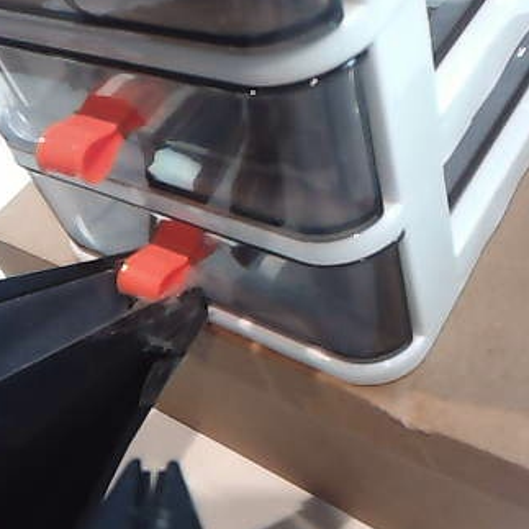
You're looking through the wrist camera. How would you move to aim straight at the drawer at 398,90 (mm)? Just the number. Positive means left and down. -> -42, -23
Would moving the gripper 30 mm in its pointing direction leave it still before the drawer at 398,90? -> Yes
